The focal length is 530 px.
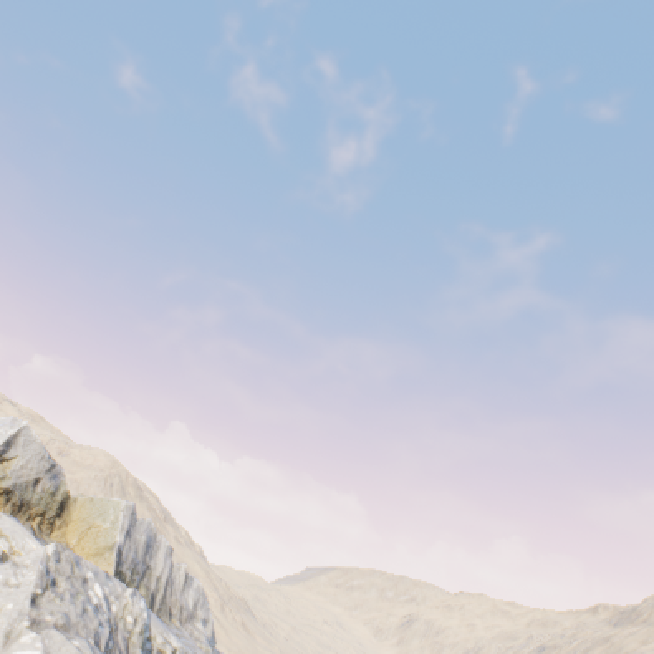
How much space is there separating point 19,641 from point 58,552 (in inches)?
159

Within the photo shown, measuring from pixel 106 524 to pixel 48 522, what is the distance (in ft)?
8.32

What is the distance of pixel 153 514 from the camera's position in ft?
244

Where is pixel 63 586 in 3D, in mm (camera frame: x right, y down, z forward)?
(-7855, 7751, 15190)

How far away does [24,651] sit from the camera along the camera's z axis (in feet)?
38.2

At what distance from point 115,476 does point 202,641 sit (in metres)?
50.2

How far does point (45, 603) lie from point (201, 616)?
20.4m

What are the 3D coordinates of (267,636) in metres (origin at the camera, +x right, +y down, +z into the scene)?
(-8.36, 42.28, 70.95)

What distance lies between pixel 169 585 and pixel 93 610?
13771 mm

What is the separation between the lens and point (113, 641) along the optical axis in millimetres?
16824

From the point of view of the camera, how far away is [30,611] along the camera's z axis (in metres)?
13.2

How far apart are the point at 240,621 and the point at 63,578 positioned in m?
57.2

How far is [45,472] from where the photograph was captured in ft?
78.5

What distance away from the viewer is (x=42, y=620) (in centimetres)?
1321

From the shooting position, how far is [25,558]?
581 inches

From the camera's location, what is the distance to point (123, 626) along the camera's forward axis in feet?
59.3

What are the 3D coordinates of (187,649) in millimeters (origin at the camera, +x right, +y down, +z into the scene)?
(-5998, 13813, 22046)

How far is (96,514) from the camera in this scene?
24.7 meters
